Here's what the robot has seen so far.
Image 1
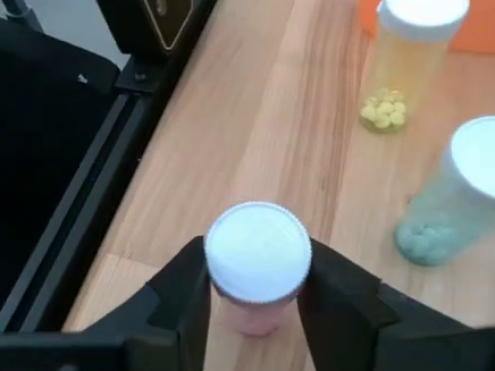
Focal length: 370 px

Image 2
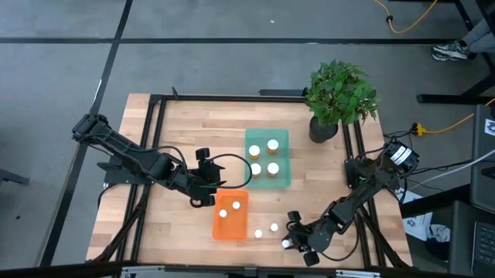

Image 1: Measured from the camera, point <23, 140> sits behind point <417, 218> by 0.290 meters.
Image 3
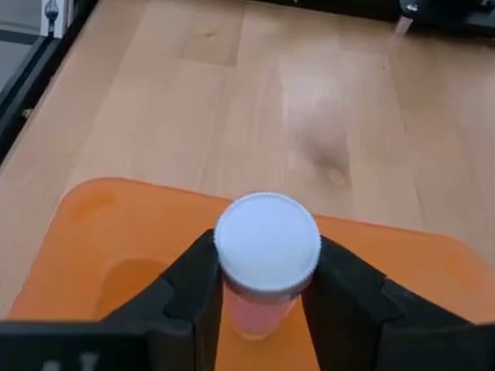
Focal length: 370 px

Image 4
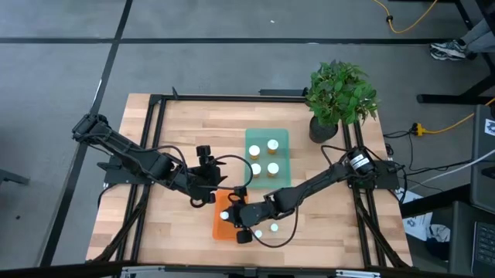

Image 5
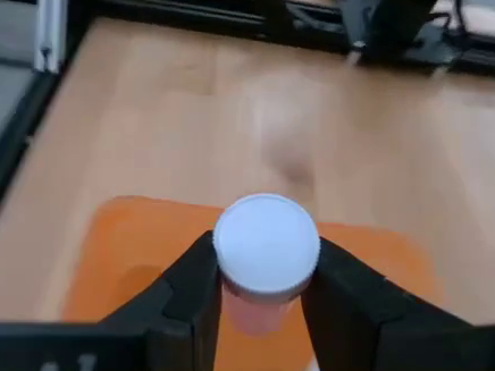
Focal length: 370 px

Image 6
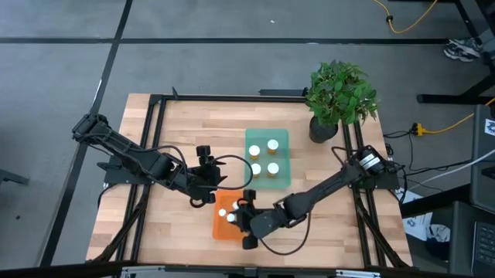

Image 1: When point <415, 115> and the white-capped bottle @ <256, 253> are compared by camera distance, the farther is point <415, 115>.
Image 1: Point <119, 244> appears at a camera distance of 0.160 meters.
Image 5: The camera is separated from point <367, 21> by 0.445 meters.
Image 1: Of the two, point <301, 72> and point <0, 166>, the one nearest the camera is point <301, 72>.
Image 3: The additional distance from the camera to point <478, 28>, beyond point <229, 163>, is 0.113 meters.
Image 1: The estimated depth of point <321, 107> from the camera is 0.187 meters.
